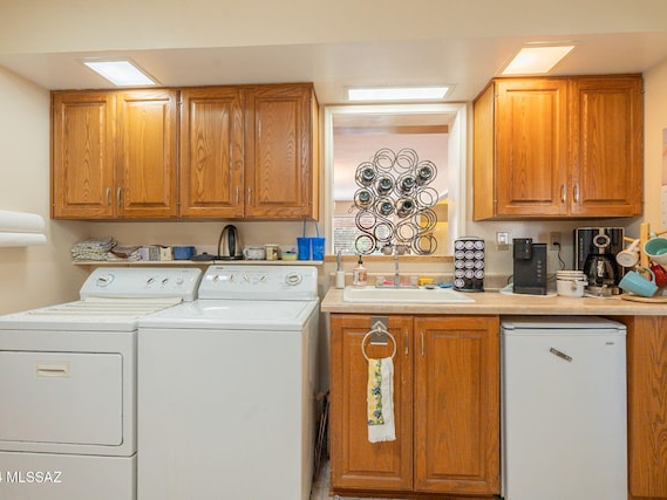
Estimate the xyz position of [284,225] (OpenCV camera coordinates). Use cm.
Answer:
(-33, -17, 233)

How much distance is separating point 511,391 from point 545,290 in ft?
2.12

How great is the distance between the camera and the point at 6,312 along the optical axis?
183 centimetres

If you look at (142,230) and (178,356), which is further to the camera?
(142,230)

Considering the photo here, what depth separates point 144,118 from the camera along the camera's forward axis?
2.06 m

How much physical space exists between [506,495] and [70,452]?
1.92 m

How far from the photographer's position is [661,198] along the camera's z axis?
1775 mm

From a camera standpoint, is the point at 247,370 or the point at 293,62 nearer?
the point at 247,370

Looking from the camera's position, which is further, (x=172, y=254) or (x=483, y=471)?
(x=172, y=254)

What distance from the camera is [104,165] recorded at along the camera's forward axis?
2.08 m

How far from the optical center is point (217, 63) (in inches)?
70.7

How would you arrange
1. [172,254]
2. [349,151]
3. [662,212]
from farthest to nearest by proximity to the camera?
[349,151], [172,254], [662,212]

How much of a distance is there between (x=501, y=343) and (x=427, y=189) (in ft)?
4.33

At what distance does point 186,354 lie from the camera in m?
1.44

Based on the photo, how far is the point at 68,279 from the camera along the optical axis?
2261 millimetres

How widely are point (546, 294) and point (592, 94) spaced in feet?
3.79

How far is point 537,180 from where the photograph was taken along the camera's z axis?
196 centimetres

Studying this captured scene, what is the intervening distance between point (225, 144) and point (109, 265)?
3.70 feet

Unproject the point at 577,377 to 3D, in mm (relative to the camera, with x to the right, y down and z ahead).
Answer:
(1085, 569, 1531)

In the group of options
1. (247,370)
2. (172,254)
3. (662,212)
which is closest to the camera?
(247,370)

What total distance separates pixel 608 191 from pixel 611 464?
137 centimetres

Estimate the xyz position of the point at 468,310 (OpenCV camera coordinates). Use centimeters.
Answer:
(61, 28, 156)

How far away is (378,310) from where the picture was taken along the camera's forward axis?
1.58 m
